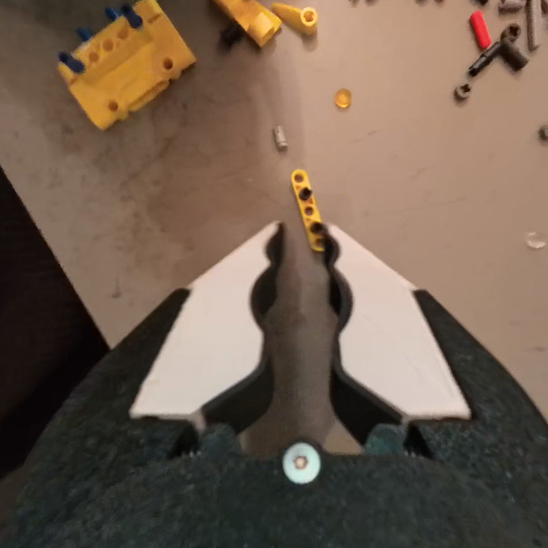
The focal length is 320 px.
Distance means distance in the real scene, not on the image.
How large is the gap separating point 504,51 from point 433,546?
187 mm

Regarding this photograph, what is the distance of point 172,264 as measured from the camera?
0.568 ft

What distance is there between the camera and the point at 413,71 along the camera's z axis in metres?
0.143

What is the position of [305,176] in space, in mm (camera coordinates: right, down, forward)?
(17, -48, 154)

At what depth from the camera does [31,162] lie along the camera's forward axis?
0.569ft

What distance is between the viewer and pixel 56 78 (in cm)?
16.5

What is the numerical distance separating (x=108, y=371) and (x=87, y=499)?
0.085ft

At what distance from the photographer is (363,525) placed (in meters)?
0.046

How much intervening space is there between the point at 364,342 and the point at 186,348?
0.043 meters

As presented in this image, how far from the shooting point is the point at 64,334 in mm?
207

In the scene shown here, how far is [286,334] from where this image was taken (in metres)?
0.171

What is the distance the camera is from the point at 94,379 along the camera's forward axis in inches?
2.99

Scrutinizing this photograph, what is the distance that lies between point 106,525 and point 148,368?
3.0 cm

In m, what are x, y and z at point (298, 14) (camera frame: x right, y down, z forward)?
(0.012, -0.117, 0.139)

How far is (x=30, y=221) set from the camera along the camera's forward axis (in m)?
0.189

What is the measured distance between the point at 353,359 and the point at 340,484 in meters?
0.028

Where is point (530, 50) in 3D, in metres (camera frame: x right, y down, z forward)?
(0.122, -0.105, 0.134)
